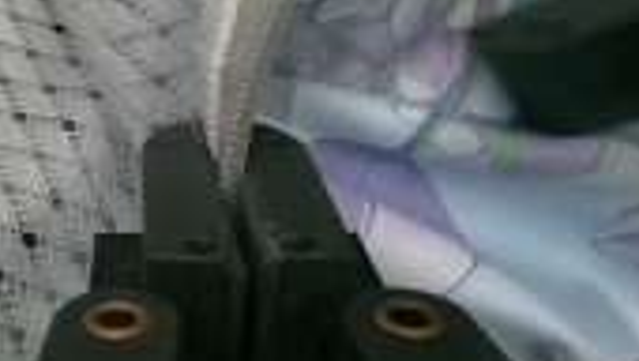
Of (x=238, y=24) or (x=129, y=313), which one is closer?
(x=129, y=313)

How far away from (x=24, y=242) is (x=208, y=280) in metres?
0.06

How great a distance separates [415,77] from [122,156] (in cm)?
4.6

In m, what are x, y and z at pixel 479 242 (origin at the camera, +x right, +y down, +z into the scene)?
(0.022, 0.009, 0.126)

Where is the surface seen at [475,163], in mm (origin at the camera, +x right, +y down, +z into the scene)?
(21, -3, 124)

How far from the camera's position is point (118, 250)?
3.39 inches

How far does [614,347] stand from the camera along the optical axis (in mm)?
127

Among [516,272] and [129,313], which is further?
[516,272]

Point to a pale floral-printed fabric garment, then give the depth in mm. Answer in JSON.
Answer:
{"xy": [618, 201], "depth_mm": 126}

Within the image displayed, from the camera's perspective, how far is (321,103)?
5.03 inches

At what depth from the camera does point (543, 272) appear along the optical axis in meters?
0.13

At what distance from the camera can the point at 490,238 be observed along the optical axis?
0.415 ft

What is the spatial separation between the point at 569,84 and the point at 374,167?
0.123 ft

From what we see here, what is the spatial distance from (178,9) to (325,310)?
0.06m

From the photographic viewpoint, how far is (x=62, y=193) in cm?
12.3

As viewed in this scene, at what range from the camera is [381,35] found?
0.13 m

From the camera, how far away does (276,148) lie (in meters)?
0.10

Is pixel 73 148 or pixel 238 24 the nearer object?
pixel 238 24
